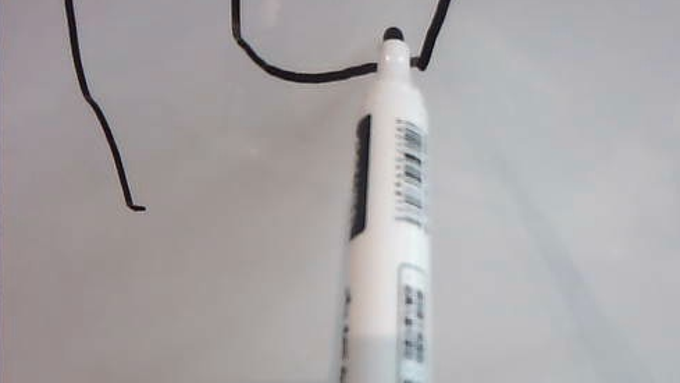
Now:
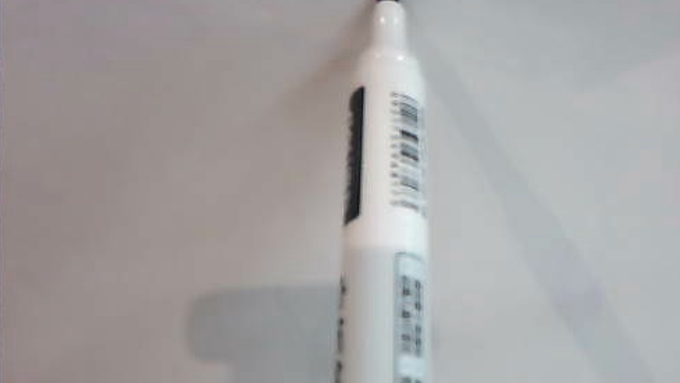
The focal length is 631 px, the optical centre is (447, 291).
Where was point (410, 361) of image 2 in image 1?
moved
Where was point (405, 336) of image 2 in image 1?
moved
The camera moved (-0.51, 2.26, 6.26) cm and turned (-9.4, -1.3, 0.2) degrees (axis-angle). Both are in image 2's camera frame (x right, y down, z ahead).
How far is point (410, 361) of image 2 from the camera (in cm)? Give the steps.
Match in image 1: it moved, so can't triangulate
Depth ≈ 10.3 cm
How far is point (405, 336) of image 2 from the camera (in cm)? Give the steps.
Match in image 1: it moved, so can't triangulate
Depth ≈ 10.4 cm
